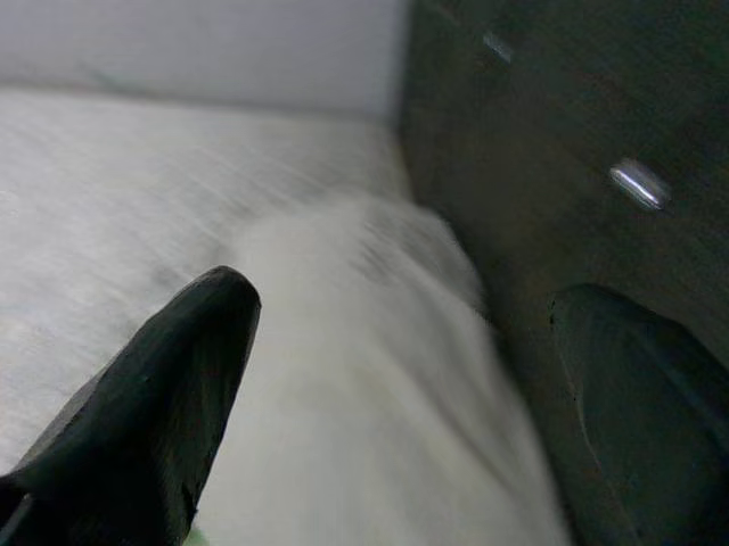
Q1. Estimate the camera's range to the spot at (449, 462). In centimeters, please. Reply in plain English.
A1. In camera coordinates, the spot at (449, 462) has a depth of 29.0 cm.

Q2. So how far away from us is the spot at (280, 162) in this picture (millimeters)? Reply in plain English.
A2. From the lens, the spot at (280, 162) is about 1032 mm away.

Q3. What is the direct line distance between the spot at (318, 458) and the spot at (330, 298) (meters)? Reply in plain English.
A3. The estimated distance from the spot at (330, 298) to the spot at (318, 458) is 0.157 m.

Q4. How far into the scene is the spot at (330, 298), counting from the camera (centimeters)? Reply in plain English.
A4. In this image, the depth of the spot at (330, 298) is roughly 41.1 cm.

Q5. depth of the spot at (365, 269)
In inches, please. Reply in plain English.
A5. The camera sees the spot at (365, 269) at a depth of 17.8 in.

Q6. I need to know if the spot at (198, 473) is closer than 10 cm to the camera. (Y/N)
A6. Y

